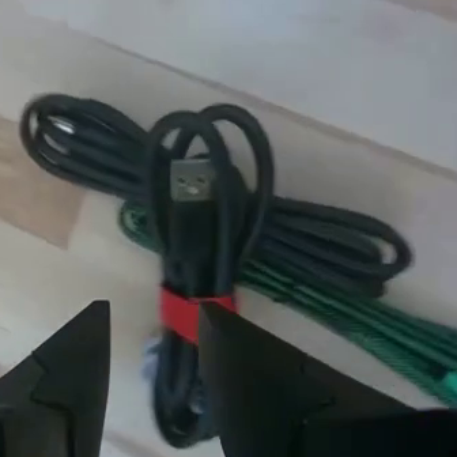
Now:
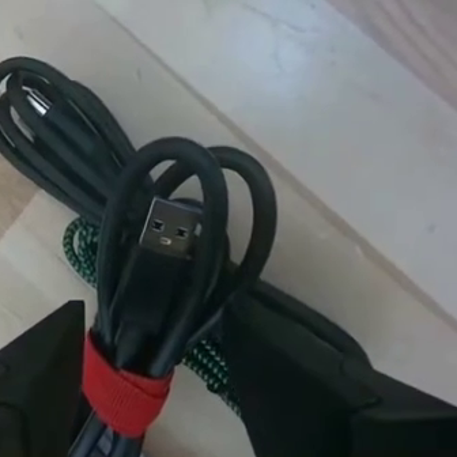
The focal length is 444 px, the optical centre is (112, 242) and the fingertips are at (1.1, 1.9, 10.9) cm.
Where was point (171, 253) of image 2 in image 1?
[201, 198]
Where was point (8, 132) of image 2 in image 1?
[49, 155]
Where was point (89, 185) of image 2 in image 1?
[122, 172]
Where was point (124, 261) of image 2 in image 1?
[167, 219]
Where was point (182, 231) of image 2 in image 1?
[202, 179]
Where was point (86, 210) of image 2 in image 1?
[127, 191]
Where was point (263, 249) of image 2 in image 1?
[268, 171]
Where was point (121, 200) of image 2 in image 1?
[151, 174]
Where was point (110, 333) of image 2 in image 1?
[176, 276]
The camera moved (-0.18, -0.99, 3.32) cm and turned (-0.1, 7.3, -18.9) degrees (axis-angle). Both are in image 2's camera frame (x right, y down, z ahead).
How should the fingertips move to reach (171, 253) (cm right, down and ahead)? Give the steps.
Match in image 1: (201, 198)
Lens distortion: small
With the camera's turn undone = (201, 198) rotated by (0.1, -7.3, 18.9) degrees = (154, 220)
Parallax in y = 220 - 253 = -33 px
Pixels from centre = 220 - 242 = -22 px
Depth = (focal length · move down - pixels from centre · move ahead) / parallax = (444 · (-0.99) - (-22) · 3.32) / (-33) = (-439.56 - (-73.04)) / (-33) = -366.52 / (-33) = 11.1 cm
Right of the camera = (x - centre x) · depth / focal length = (171 - 112) · 11.1 / 444 = 1.5 cm
Down from the camera = (y - centre y) · depth / focal length = (253 - 242) · 11.1 / 444 = 0.3 cm
Offset = (right, down, depth) - fingertips = (1.5, 0.3, 11.1) - (1.1, 1.9, 10.9) = (0.4, -1.6, 0.2) cm
Between the fingers? maybe
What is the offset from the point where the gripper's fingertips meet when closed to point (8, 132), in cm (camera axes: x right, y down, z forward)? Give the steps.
Match in image 1: (49, 155)
Lens distortion: small
With the camera's turn undone = (49, 155) rotated by (0.1, -7.3, 18.9) degrees = (24, 127)
Parallax in x = 24 - 8 = 16 px
Pixels from centre = 24 - 112 = -88 px
Depth = (focal length · move right - pixels from centre · move ahead) / parallax = (444 · (-0.18) - (-88) · 3.32) / 16 = (-79.92 - (-292.16)) / 16 = 212.24 / 16 = 13.3 cm
Right of the camera = (x - centre x) · depth / focal length = (8 - 112) · 13.3 / 444 = -3.1 cm
Down from the camera = (y - centre y) · depth / focal length = (132 - 242) · 13.3 / 444 = -3.3 cm
Offset = (right, down, depth) - fingertips = (-3.1, -3.3, 13.3) - (1.1, 1.9, 10.9) = (-4.2, -5.2, 2.4) cm
Between the fingers? no
